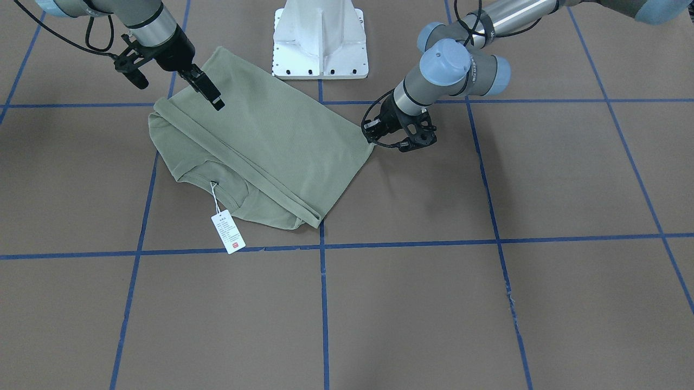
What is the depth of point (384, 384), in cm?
72.3
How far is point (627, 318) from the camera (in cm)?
79.9
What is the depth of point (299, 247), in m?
0.83
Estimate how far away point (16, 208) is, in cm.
84.2
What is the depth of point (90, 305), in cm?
75.7
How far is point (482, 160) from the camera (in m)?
0.95
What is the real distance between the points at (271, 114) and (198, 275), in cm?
43.4
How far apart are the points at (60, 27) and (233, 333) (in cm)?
101.2
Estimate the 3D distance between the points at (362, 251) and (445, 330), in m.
0.24
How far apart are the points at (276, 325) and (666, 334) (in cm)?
81.3
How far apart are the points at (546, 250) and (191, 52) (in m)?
0.86
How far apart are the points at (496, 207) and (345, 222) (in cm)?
36.3
